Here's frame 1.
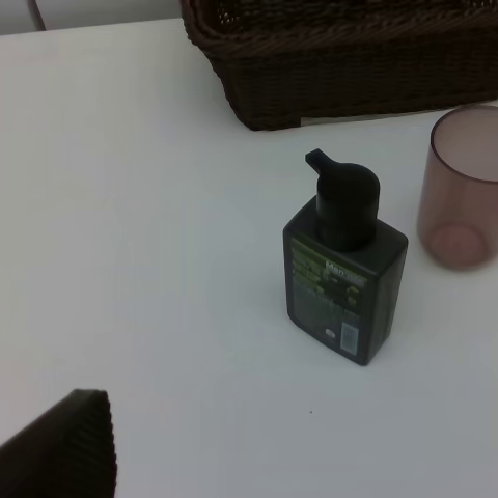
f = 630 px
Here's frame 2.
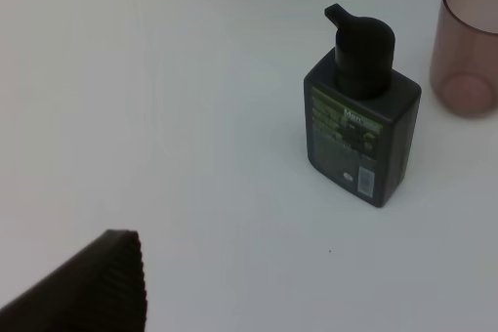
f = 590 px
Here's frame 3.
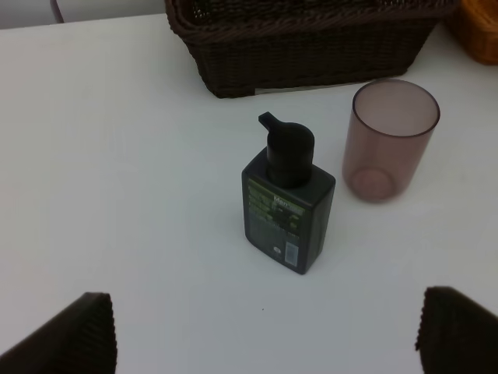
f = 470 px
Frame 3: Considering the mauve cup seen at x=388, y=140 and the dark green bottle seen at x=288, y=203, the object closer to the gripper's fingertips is the dark green bottle.
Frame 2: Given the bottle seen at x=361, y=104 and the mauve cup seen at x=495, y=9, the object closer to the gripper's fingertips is the bottle.
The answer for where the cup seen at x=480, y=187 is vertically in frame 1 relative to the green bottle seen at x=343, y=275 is up.
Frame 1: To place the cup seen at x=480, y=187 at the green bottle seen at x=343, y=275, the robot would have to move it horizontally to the left in the image.
